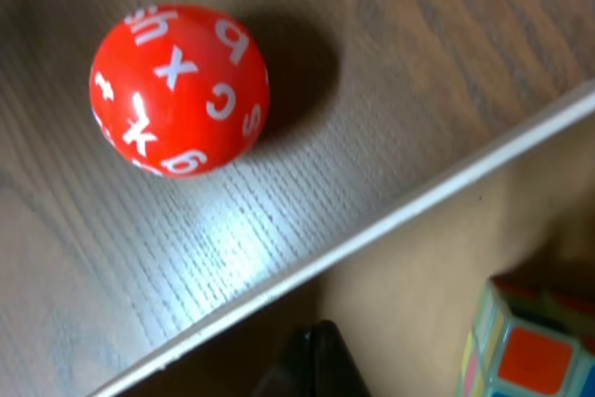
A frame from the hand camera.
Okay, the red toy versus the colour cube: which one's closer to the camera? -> The colour cube.
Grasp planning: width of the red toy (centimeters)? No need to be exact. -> 6 centimetres.
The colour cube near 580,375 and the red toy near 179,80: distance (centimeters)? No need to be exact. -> 14 centimetres.
